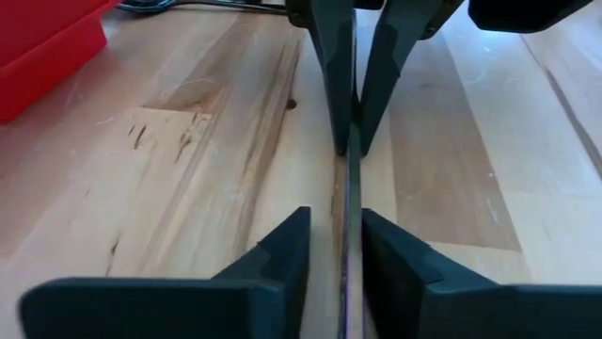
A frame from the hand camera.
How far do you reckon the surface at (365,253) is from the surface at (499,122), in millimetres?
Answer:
~101 millimeters
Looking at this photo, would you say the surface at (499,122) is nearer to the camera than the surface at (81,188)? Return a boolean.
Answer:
false
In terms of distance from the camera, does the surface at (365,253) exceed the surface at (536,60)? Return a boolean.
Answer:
false
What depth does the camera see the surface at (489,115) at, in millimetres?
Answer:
~147 millimeters
